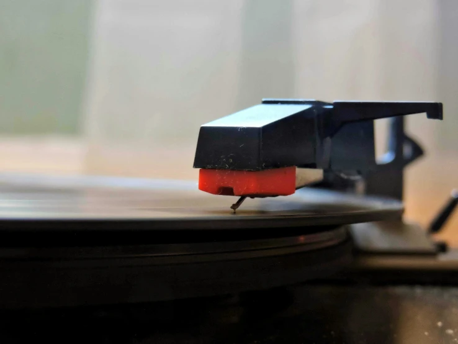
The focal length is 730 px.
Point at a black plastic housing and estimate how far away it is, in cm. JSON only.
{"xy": [300, 135], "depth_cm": 14.8}
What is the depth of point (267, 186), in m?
0.140
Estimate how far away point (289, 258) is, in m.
0.144
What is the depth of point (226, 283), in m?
0.136
